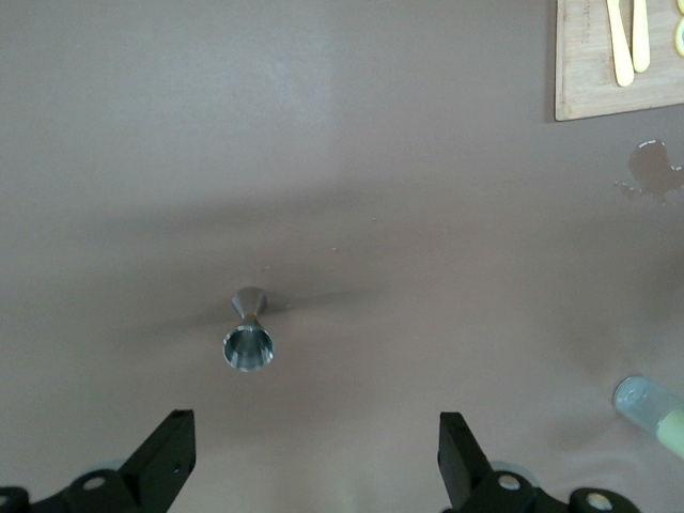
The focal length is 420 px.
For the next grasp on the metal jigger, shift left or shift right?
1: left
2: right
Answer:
1
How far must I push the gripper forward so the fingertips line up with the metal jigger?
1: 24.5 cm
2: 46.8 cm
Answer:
1
